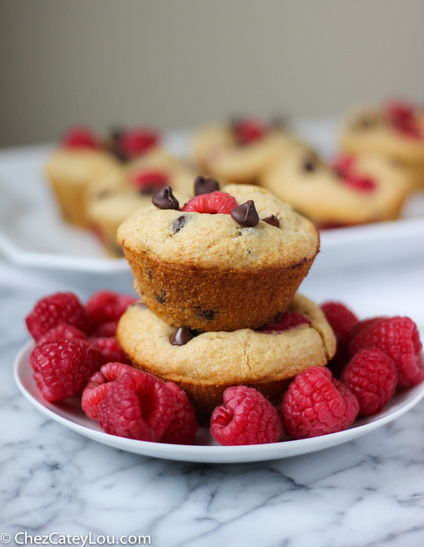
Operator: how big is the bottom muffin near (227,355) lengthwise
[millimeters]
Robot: about 69 millimeters
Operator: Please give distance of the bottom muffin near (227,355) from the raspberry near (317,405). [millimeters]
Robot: about 35 millimeters
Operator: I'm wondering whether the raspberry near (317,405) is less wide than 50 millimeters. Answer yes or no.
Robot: yes
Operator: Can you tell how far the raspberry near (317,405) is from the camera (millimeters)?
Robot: about 279 millimeters
